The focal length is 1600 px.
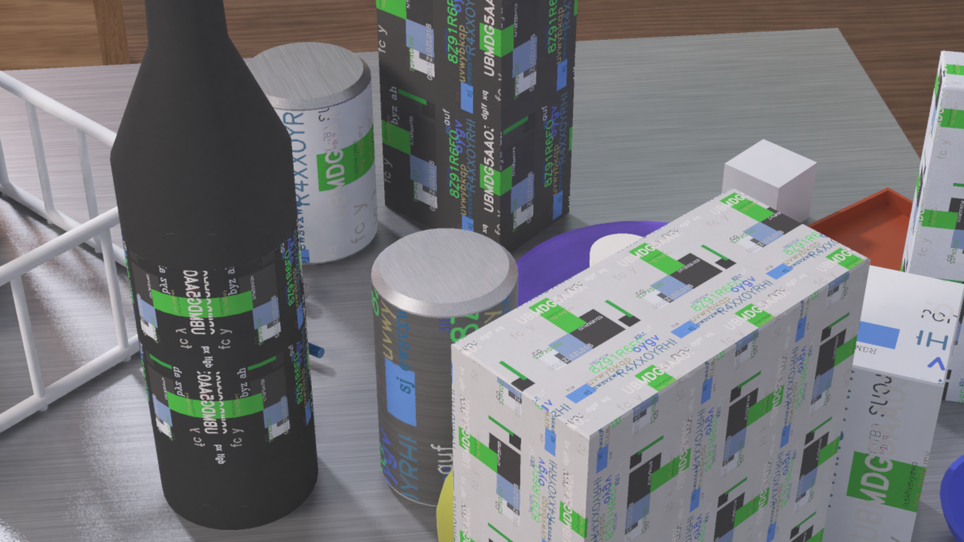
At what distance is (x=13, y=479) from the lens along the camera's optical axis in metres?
0.782

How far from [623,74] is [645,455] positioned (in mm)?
618

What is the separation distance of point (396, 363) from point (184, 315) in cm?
9.9

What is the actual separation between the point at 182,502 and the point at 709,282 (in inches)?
12.11

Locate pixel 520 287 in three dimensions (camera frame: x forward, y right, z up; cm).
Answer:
(87.8, 2.1, -0.9)

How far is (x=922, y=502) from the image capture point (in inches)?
30.28

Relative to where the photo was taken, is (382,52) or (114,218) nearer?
(114,218)

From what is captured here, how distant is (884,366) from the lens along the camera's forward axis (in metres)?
0.650

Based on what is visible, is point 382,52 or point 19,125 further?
point 19,125

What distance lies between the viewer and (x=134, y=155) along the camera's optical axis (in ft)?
2.134

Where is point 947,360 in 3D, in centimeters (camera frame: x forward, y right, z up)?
(65.3, 18.9, -3.6)

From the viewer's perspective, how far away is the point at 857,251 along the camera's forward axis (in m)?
0.935

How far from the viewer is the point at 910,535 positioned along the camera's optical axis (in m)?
0.688

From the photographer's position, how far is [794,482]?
2.032 ft

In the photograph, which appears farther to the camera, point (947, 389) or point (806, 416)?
point (947, 389)

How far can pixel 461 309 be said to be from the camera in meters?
0.695

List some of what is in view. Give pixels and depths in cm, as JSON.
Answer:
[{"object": "cube", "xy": [773, 178], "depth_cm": 93.2}]

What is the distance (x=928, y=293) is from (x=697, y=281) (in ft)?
0.553
